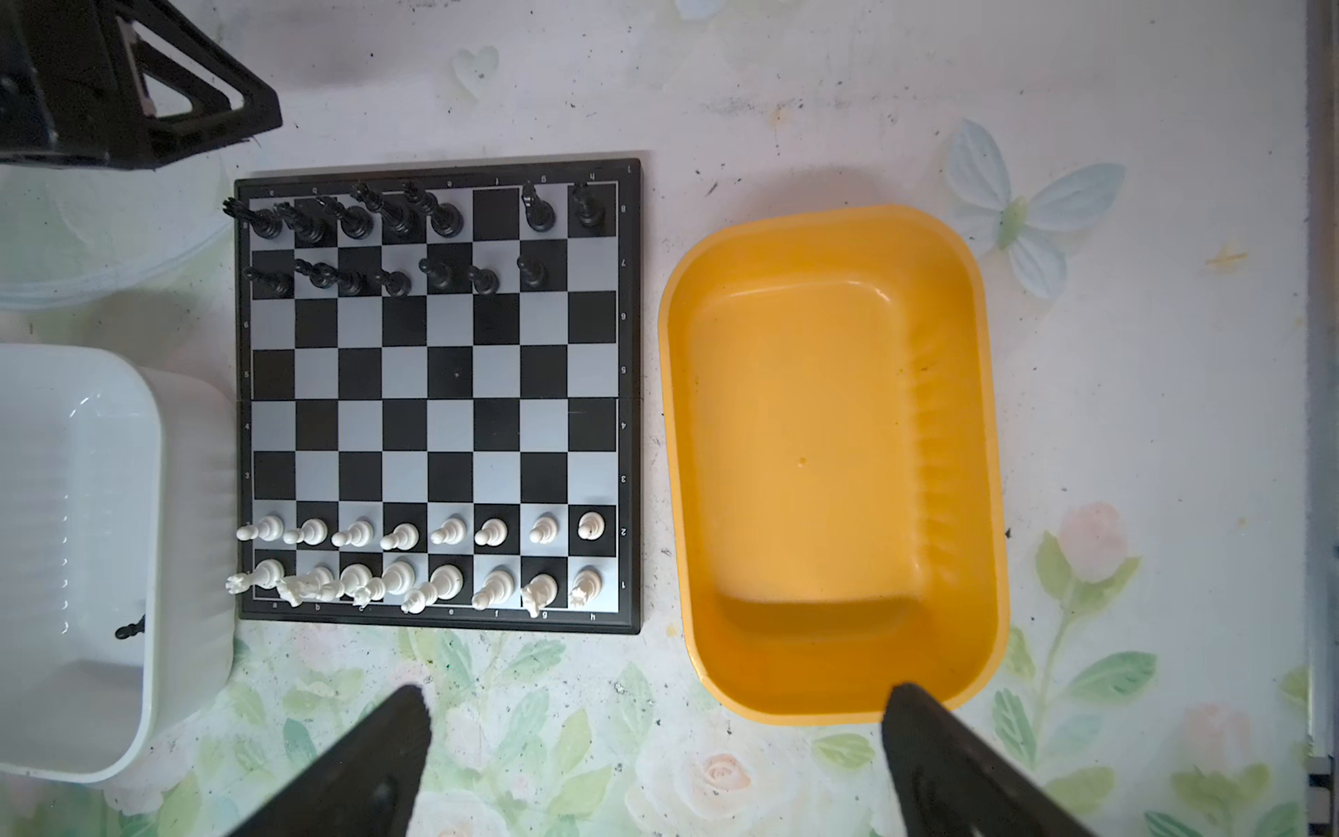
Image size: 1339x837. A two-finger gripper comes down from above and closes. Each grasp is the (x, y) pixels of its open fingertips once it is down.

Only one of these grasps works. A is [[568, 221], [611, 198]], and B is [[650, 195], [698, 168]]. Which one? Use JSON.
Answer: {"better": "A", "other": "misses"}

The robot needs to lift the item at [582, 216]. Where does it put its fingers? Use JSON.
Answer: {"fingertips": [[581, 178], [597, 238]]}

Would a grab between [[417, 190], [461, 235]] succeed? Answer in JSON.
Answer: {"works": true}

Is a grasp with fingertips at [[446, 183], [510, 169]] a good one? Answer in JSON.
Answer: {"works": false, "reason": "finger_hits_object"}

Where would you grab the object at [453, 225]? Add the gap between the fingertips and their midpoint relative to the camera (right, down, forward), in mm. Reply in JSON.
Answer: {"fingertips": [[411, 220], [464, 203]], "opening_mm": 36, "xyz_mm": [-136, -134, 292]}

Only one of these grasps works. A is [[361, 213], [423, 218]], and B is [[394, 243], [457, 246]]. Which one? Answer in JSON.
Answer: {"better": "A", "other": "finger_hits_object"}

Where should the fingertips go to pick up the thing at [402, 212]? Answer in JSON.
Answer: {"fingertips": [[382, 239], [410, 191]]}

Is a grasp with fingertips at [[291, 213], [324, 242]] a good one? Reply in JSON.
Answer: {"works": true}

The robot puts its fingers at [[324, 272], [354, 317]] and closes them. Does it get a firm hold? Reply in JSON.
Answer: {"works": false, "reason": "misses"}

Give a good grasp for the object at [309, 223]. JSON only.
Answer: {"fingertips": [[294, 246], [323, 209]]}

